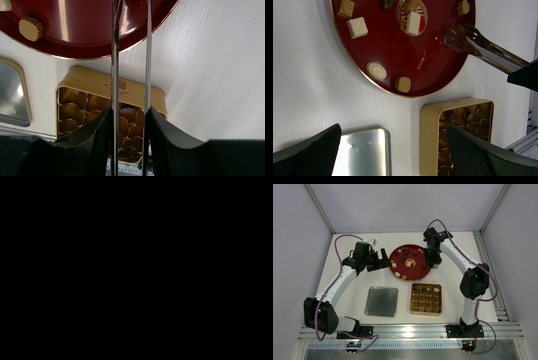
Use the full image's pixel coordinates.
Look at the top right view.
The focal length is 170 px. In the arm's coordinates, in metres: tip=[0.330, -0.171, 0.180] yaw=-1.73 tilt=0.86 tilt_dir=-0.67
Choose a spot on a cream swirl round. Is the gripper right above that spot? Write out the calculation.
Cream swirl round: at (376, 70)
Spot straight below the gripper: (346, 103)
Offset right in the picture ≈ 0.050 m
Offset up in the picture ≈ 0.056 m
Picture right, in the arm's axes = (cos(yaw), sin(yaw)) = (cos(-1.73), sin(-1.73)) = (-0.159, -0.987)
Picture up, in the arm's axes = (-sin(yaw), cos(yaw)) = (0.987, -0.159)
Move = offset right × picture right + offset up × picture up = 0.050 × (-0.159, -0.987) + 0.056 × (0.987, -0.159) = (0.047, -0.058) m
Target = tip + move = (0.330, -0.171) + (0.047, -0.058) = (0.377, -0.229) m
Distance to move = √(0.047² + (-0.058)²) = 0.075 m
Lined up (within 0.02 m)? 0.075 ≥ 0.02, so no
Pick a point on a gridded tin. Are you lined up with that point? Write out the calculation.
Gridded tin: at (428, 132)
Spot straight below the gripper: (346, 103)
Offset right in the picture ≈ 0.160 m
Offset up in the picture ≈ -0.067 m
Picture right, in the arm's axes = (cos(yaw), sin(yaw)) = (cos(-1.73), sin(-1.73)) = (-0.159, -0.987)
Picture up, in the arm's axes = (-sin(yaw), cos(yaw)) = (0.987, -0.159)
Move = offset right × picture right + offset up × picture up = 0.160 × (-0.159, -0.987) + (-0.067) × (0.987, -0.159) = (-0.092, -0.147) m
Target = tip + move = (0.330, -0.171) + (-0.092, -0.147) = (0.238, -0.318) m
Distance to move = √((-0.092)² + (-0.147)²) = 0.173 m
Lined up (within 0.02 m)? 0.173 ≥ 0.02, so no
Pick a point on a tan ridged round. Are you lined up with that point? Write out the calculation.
Tan ridged round: at (403, 84)
Spot straight below the gripper: (346, 103)
Offset right in the picture ≈ 0.099 m
Offset up in the picture ≈ 0.031 m
Picture right, in the arm's axes = (cos(yaw), sin(yaw)) = (cos(-1.73), sin(-1.73)) = (-0.159, -0.987)
Picture up, in the arm's axes = (-sin(yaw), cos(yaw)) = (0.987, -0.159)
Move = offset right × picture right + offset up × picture up = 0.099 × (-0.159, -0.987) + 0.031 × (0.987, -0.159) = (0.015, -0.103) m
Target = tip + move = (0.330, -0.171) + (0.015, -0.103) = (0.345, -0.274) m
Distance to move = √(0.015² + (-0.103)²) = 0.104 m
Lined up (within 0.02 m)? 0.104 ≥ 0.02, so no
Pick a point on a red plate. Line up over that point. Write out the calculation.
Red plate: at (397, 53)
Spot straight below the gripper: (346, 103)
Offset right in the picture ≈ 0.095 m
Offset up in the picture ≈ 0.088 m
Picture right, in the arm's axes = (cos(yaw), sin(yaw)) = (cos(-1.73), sin(-1.73)) = (-0.159, -0.987)
Picture up, in the arm's axes = (-sin(yaw), cos(yaw)) = (0.987, -0.159)
Move = offset right × picture right + offset up × picture up = 0.095 × (-0.159, -0.987) + 0.088 × (0.987, -0.159) = (0.072, -0.108) m
Target = tip + move = (0.330, -0.171) + (0.072, -0.108) = (0.402, -0.279) m
Distance to move = √(0.072² + (-0.108)²) = 0.130 m
Lined up to begin with (within 0.02 m)? 0.130 ≥ 0.02, so no
